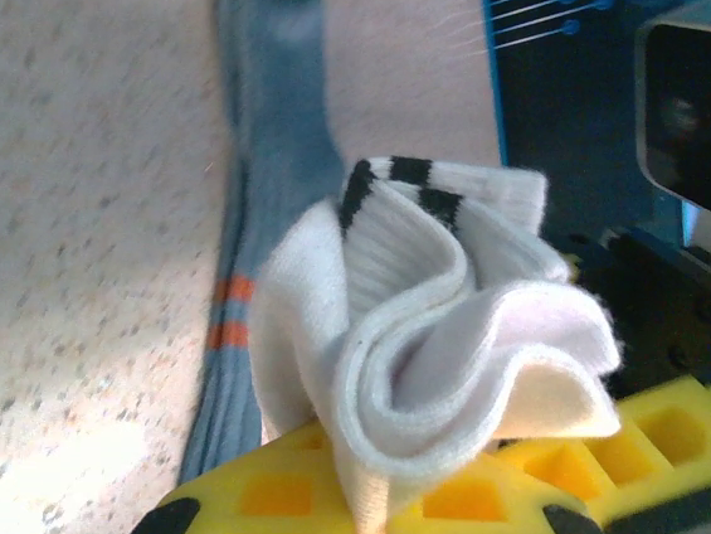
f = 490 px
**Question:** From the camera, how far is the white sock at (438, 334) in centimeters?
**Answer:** 6.6

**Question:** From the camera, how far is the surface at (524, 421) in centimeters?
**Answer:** 6.8

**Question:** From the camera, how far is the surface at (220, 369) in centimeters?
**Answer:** 20.5

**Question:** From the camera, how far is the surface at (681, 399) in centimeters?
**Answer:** 9.2

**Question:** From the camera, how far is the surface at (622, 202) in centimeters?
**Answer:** 62.7

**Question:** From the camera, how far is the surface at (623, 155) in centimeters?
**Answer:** 61.5

